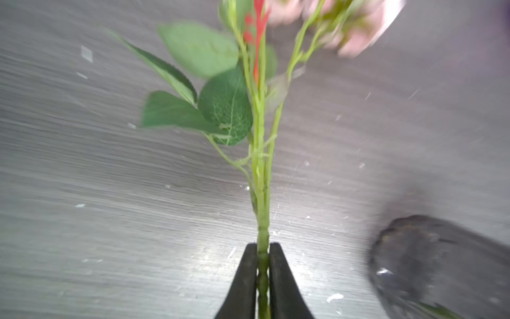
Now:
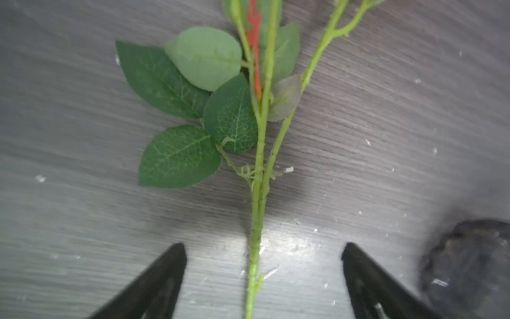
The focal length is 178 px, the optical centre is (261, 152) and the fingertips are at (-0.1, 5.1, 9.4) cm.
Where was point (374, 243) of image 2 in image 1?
[324, 242]
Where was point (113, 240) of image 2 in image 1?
[126, 247]
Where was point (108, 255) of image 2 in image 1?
[121, 258]
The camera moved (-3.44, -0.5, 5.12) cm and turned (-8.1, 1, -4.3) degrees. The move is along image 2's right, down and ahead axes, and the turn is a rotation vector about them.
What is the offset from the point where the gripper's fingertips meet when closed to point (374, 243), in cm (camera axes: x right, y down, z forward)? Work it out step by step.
Same point in image 1: (324, 242)
Lens distortion: small
Without the rotation = (324, 242) rotated by (8.1, -1, 4.3) degrees = (311, 216)
Shift in x = 311 - 374 = -63 px
Pixels from centre = 311 - 261 = 50 px
Depth = (focal length * move right - pixels from centre * move ahead) / shift = (178 * (-3.44) - 50 * 5.12) / (-63) = (-612.32 - 256) / (-63) = -868.32 / (-63) = 13.8 cm
Right of the camera ≈ 8.8 cm
Down from the camera ≈ 6.6 cm
From the fingertips = (right, down, depth) - fingertips = (8.8, 6.6, 13.8) - (-0.1, 5.1, 9.4) = (8.9, 1.5, 4.4) cm
Between the fingers? no
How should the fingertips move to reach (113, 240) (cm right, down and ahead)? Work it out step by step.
Same point in image 1: (126, 247)
Lens distortion: small, but non-square pixels can throw off triangulation
Estimated depth ≈ 10.7 cm
Right of the camera ≈ -8.9 cm
Down from the camera ≈ 5.0 cm
From the fingertips = (right, down, depth) - fingertips = (-8.9, 5.0, 10.7) - (-0.1, 5.1, 9.4) = (-8.8, -0.1, 1.3) cm
Between the fingers? no
